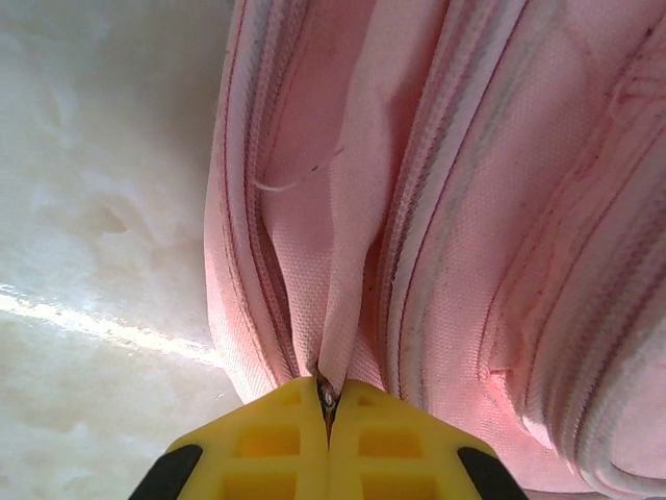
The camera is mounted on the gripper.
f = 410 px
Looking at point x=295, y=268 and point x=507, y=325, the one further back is point x=507, y=325.
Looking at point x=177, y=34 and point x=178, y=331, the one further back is point x=178, y=331.
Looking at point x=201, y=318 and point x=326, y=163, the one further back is point x=201, y=318.
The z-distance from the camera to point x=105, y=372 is 153 mm.
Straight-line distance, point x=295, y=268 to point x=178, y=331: 83 mm.
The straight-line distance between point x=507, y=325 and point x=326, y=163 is 74 mm.
